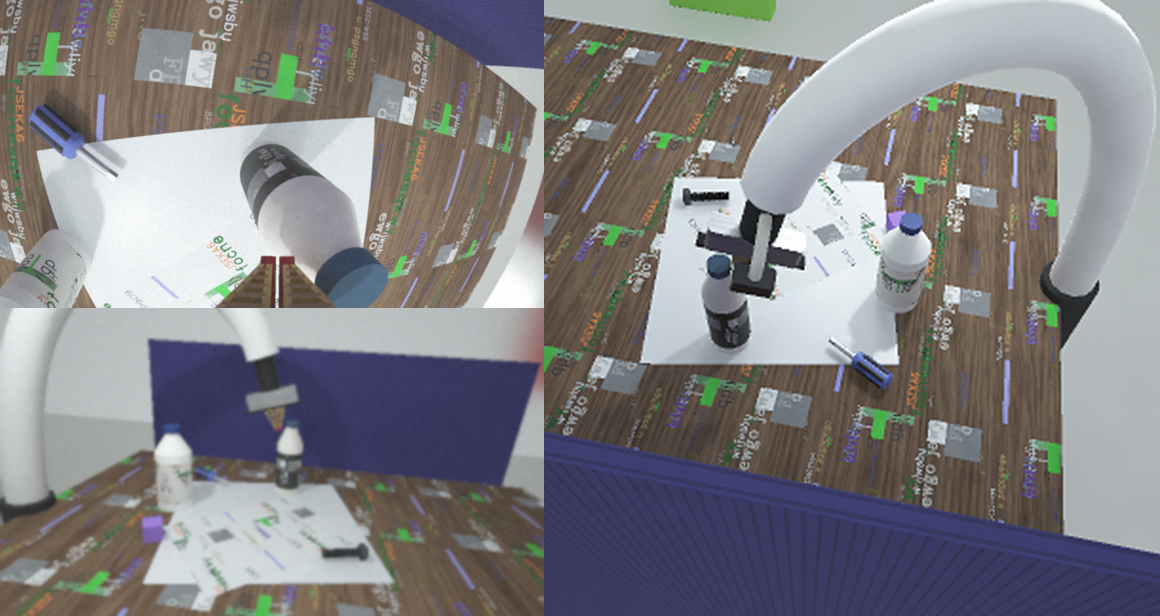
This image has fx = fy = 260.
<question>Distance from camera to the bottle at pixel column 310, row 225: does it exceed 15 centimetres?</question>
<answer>nope</answer>
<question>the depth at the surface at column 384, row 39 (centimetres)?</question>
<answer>24.9</answer>
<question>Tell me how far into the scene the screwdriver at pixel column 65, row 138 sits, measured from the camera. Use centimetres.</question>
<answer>17.4</answer>
